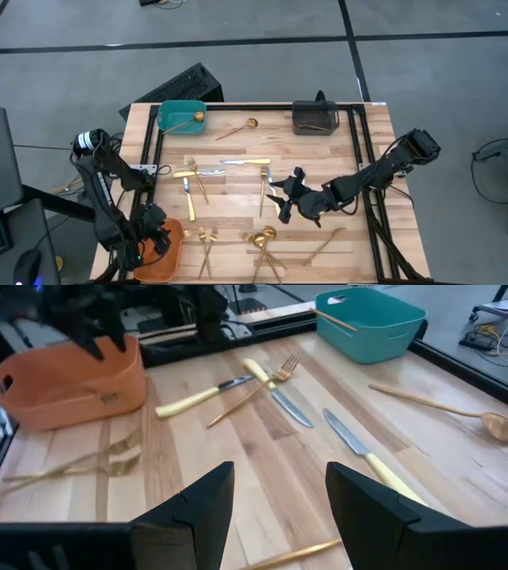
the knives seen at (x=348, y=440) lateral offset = 0.114 metres to the right
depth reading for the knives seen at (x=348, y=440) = 0.360 metres
